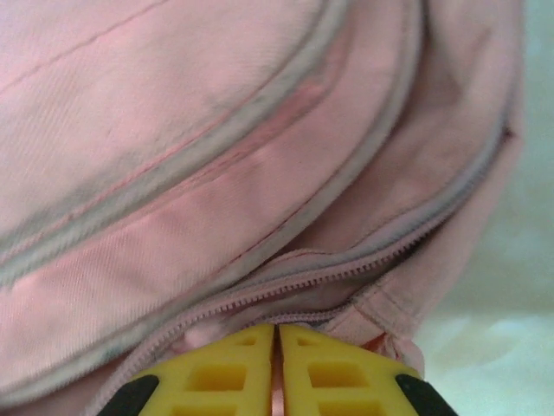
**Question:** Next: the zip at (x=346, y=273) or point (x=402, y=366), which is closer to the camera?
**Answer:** point (x=402, y=366)

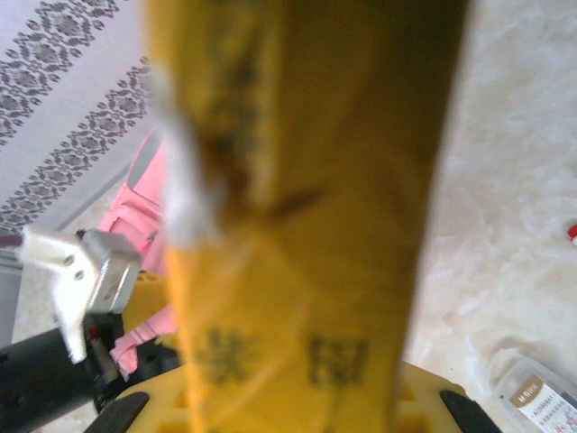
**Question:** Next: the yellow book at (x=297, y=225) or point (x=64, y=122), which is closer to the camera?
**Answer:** yellow book at (x=297, y=225)

